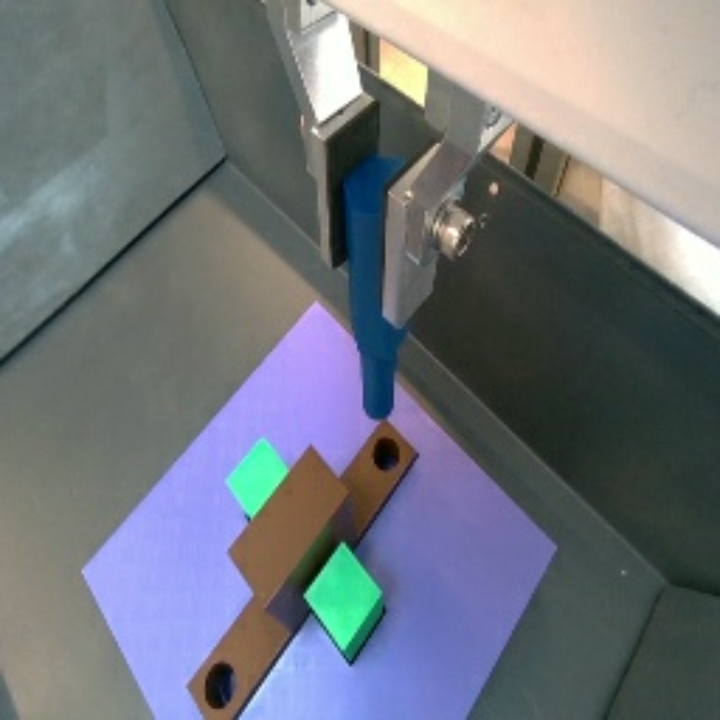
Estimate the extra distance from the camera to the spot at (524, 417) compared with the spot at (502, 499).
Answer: 61 mm
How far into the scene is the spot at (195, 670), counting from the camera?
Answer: 274 mm
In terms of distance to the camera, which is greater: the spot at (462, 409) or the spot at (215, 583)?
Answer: The spot at (462, 409)
